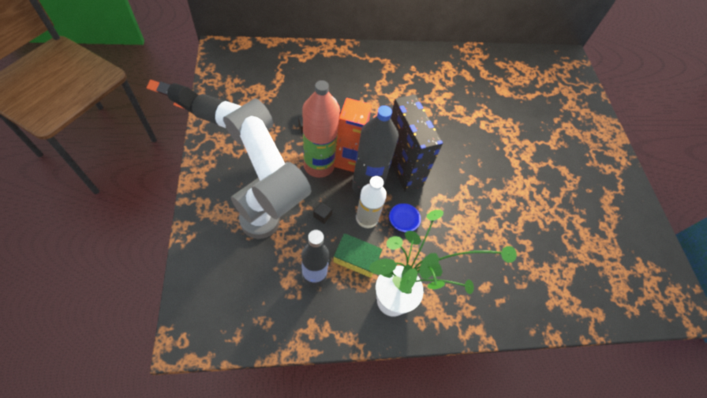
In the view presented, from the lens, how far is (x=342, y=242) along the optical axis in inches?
41.14

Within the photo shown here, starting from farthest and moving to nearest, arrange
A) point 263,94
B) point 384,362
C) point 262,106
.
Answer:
point 384,362, point 263,94, point 262,106

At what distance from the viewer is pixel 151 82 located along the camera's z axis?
0.990m

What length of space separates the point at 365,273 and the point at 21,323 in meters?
1.571

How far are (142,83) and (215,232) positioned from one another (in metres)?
1.738

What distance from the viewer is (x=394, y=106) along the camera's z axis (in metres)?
1.094

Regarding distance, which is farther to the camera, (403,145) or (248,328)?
(403,145)

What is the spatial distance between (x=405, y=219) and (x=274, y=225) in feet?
1.150

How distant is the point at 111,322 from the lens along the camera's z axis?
174.3 cm

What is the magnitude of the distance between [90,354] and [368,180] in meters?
1.411

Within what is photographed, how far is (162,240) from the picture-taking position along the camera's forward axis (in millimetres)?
1939

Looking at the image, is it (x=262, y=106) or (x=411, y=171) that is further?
(x=411, y=171)

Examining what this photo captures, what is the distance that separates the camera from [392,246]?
75.6 centimetres

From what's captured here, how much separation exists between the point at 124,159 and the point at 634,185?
2.197 metres

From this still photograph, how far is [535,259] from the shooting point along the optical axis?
1115mm

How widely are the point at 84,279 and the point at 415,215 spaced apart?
1528 mm

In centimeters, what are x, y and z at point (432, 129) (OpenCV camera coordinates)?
(19.6, -17.2, 103.6)

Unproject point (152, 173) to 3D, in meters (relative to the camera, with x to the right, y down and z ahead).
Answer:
(-1.009, -0.129, 2.108)

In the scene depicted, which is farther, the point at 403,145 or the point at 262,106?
the point at 403,145

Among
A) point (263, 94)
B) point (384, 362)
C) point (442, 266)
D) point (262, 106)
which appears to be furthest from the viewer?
point (384, 362)

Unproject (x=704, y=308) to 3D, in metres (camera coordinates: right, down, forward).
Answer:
(0.911, 0.284, 1.090)

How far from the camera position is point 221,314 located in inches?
38.19

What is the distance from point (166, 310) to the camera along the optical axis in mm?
963
